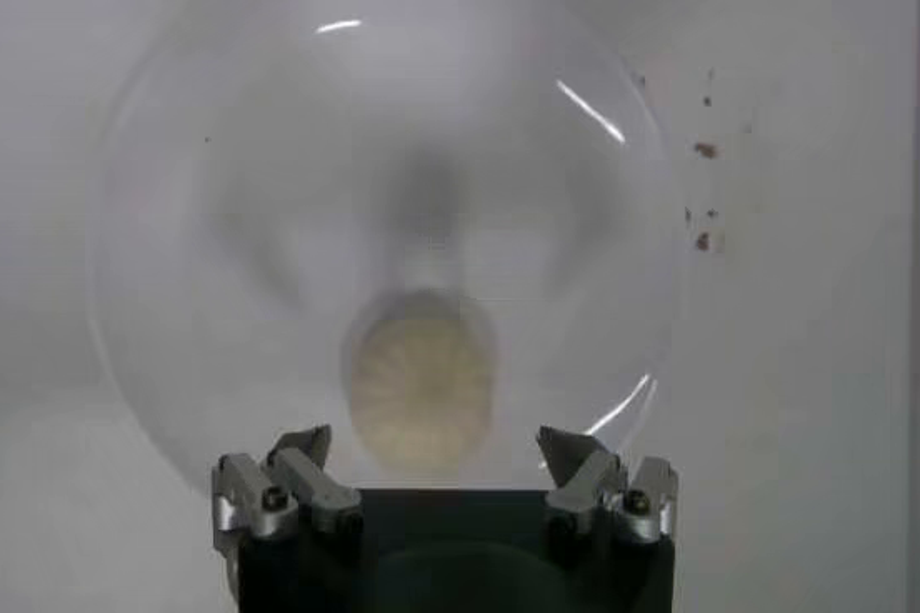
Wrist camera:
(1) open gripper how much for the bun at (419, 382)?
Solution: roughly 0.079 m
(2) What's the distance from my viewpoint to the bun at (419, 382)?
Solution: I'd say 0.303 m.
